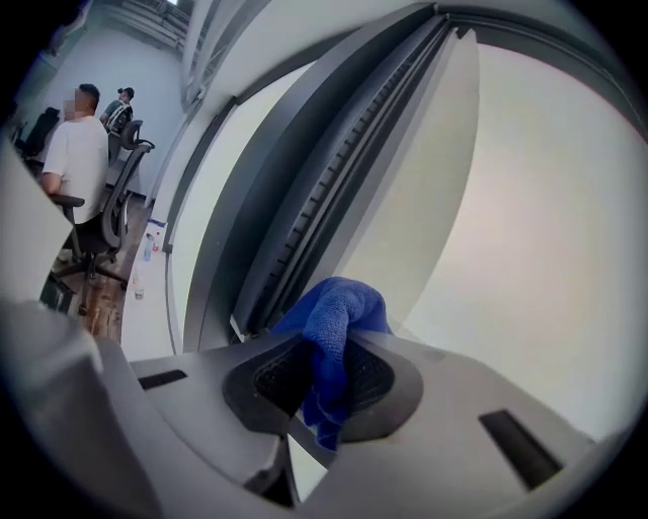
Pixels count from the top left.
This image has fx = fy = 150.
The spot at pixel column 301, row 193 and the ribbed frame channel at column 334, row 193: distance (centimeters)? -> 2.8 centimeters.
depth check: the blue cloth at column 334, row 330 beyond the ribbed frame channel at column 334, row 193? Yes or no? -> No.
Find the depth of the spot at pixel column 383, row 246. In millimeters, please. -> 159 millimeters.
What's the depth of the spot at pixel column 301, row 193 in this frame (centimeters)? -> 11.6 centimeters.
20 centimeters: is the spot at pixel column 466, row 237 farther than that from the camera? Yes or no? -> No.
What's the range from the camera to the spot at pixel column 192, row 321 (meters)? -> 0.145 meters.
